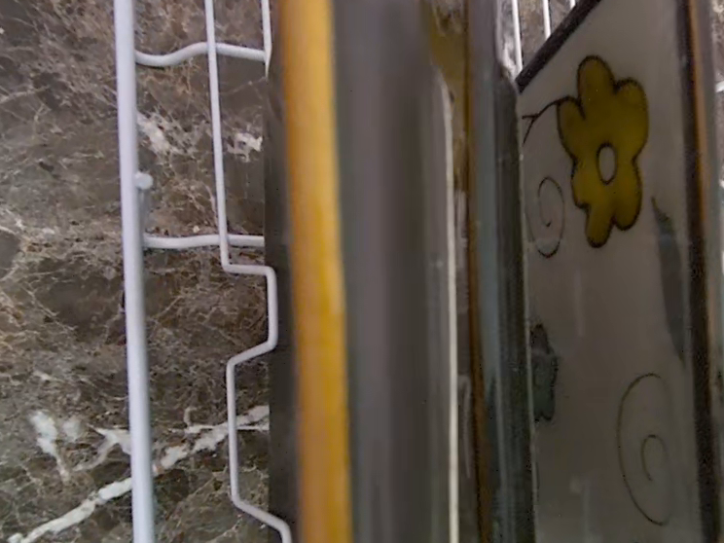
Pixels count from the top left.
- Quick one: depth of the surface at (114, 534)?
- It's 268 mm away.
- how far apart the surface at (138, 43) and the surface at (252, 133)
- It's about 58 mm.
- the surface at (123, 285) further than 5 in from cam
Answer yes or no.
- yes
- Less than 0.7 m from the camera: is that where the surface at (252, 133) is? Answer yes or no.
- yes
